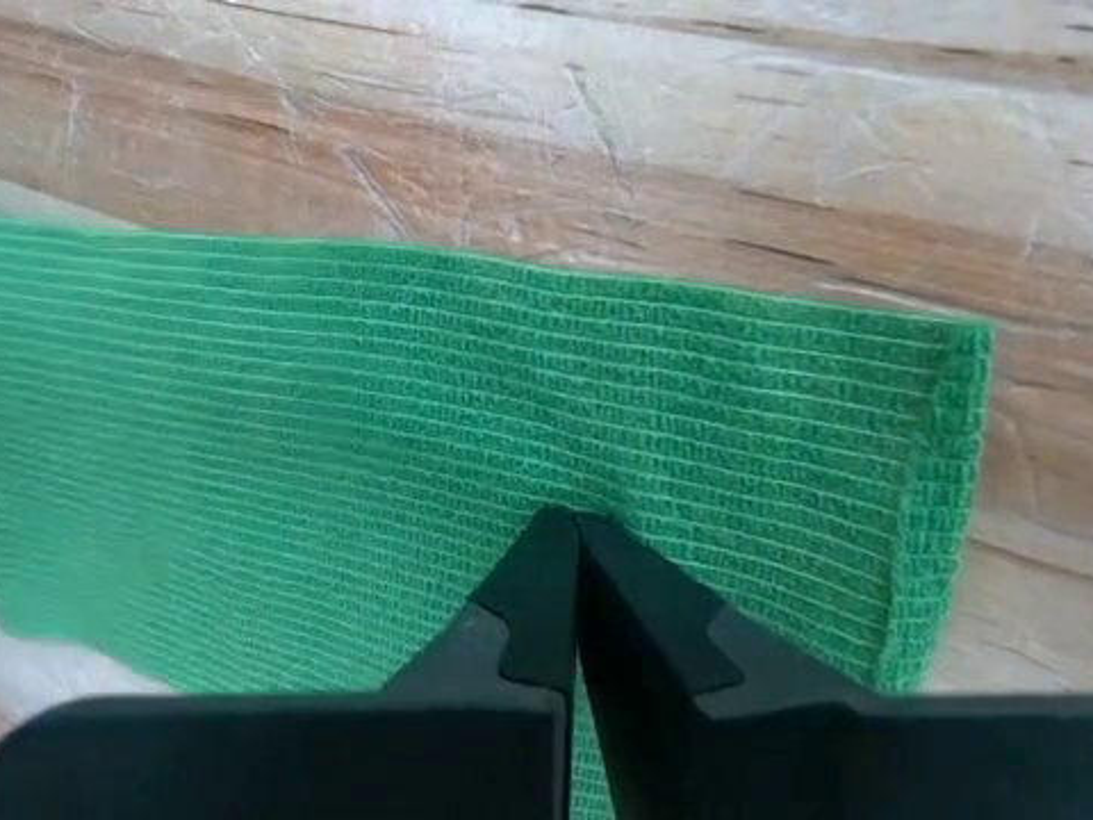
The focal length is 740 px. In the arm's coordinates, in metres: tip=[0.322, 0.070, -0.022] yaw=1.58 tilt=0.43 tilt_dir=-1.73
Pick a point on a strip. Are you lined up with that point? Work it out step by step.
Strip: at (449, 477)
Going straight down, the gripper lands at: (580, 539)
Offset right in the image: about -0.018 m
Offset up in the image: about 0.009 m
Image right, in the arm's axes = (cos(yaw), sin(yaw)) = (cos(1.58), sin(1.58)) = (-0.009, 1.000)
Image up, in the arm's axes = (-sin(yaw), cos(yaw)) = (-1.000, -0.009)
Move = offset right * image right + offset up * image up = -0.018 * (-0.009, 1.000) + 0.009 * (-1.000, -0.009) = (-0.009, -0.018) m
Target = tip + move = (0.322, 0.070) + (-0.009, -0.018) = (0.313, 0.052) m
Distance to move = sqrt((-0.009)^2 + (-0.018)^2) = 0.02012 m
Lined up (within 0.02 m)? 0.02012 >= 0.02, so no
